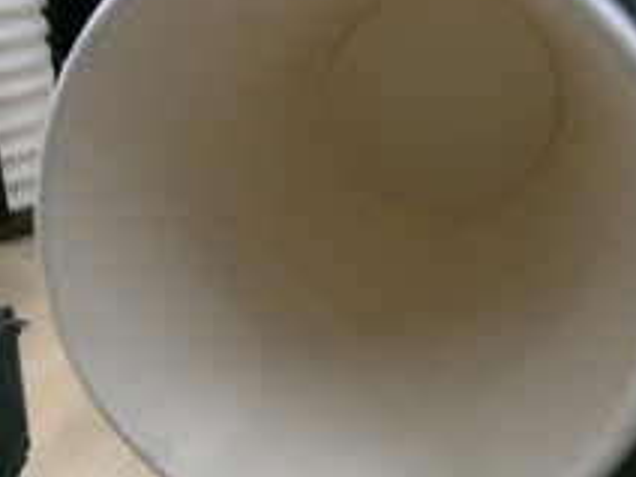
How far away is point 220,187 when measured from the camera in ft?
0.416

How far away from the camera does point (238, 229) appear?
0.433 feet

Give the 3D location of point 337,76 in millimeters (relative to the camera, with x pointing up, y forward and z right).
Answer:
(38, 158, 4)

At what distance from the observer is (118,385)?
100 mm

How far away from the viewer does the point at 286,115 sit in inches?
5.70

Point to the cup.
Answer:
[379, 229]

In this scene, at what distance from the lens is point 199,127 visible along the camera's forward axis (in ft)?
0.385

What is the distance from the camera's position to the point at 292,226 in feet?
0.476

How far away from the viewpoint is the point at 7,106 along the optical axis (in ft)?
1.036

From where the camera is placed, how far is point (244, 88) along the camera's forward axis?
0.124 meters
